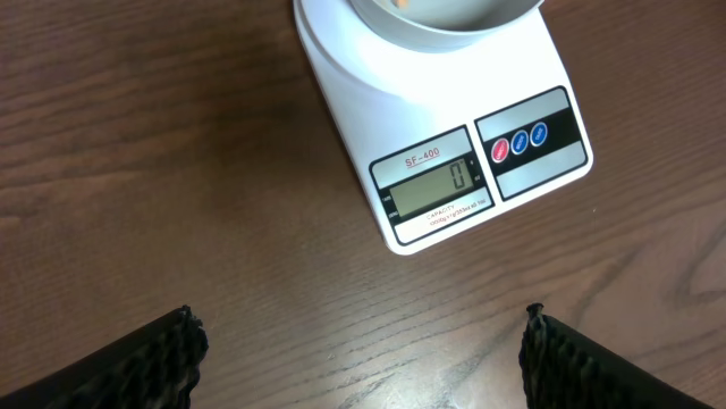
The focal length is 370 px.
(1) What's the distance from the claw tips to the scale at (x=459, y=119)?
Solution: The gap between the jaw tips and the scale at (x=459, y=119) is about 170 millimeters.
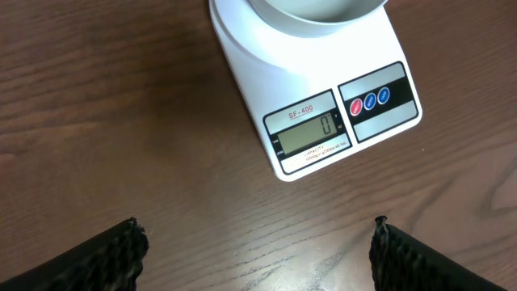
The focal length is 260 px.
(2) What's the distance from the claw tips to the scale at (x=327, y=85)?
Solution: The gap between the jaw tips and the scale at (x=327, y=85) is about 171 millimeters.
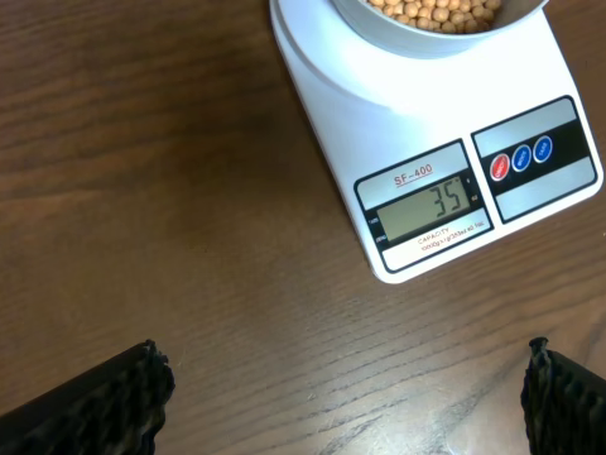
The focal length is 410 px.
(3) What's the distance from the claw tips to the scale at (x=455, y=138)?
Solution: The gap between the jaw tips and the scale at (x=455, y=138) is about 168 millimeters.
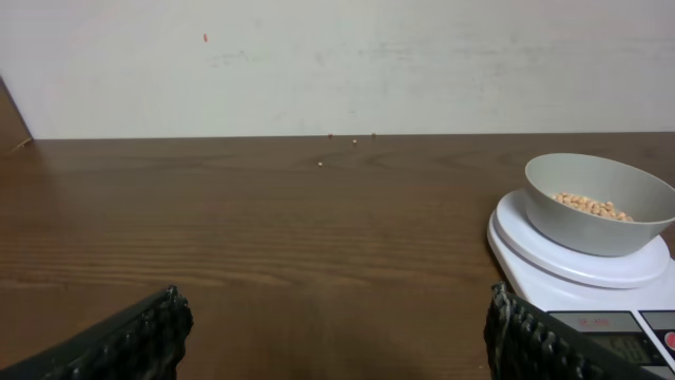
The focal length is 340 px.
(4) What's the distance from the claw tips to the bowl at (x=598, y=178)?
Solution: The gap between the jaw tips and the bowl at (x=598, y=178) is about 361 millimeters.
